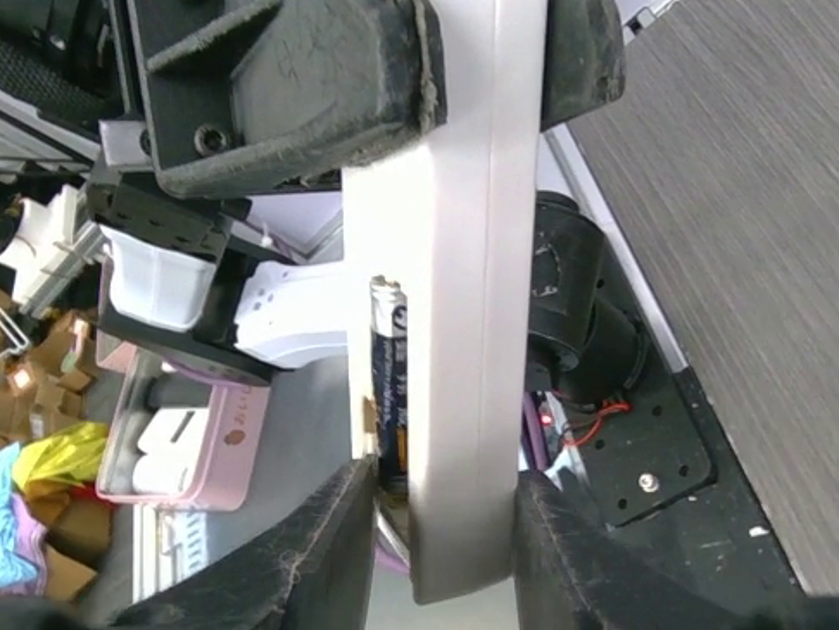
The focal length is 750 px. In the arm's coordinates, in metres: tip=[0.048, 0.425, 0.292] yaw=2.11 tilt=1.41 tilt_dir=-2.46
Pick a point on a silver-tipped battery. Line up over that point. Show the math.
Silver-tipped battery: pixel (389, 299)
Spot straight below the gripper: (441, 480)
Offset right in the image ≈ 0.017 m (as if seen from straight overhead; perspective puts the point's pixel left of the landing spot)
Offset up in the image ≈ 0.018 m
Image right, in the arm's axes = (cos(yaw), sin(yaw)) = (cos(2.11), sin(2.11)) = (-0.513, 0.858)
Image up, in the arm's axes = (-sin(yaw), cos(yaw)) = (-0.858, -0.513)
Move = offset right · image right + offset up · image up = 0.017 · (-0.513, 0.858) + 0.018 · (-0.858, -0.513) = (-0.024, 0.005) m
Goal = tip + move = (0.048, 0.425) + (-0.024, 0.005) = (0.024, 0.430) m
Distance to move = √((-0.024)² + 0.005²) = 0.025 m
Lined up before moving (within 0.02 m)? 0.025 ≥ 0.02, so no
